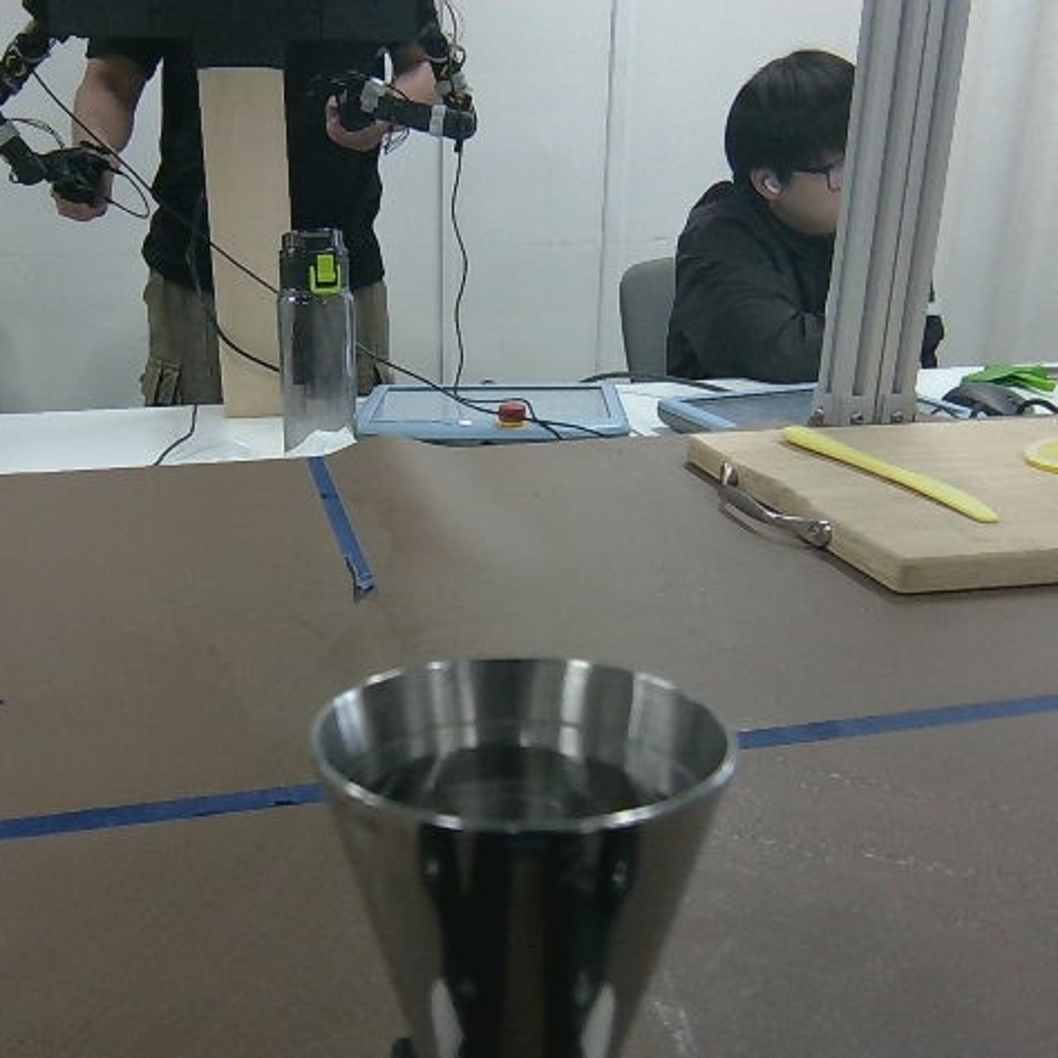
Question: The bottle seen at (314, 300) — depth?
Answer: Approximately 89.9 cm

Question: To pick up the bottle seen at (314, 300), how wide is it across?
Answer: Approximately 6.6 cm

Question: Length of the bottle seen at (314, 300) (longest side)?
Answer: Approximately 17.5 cm

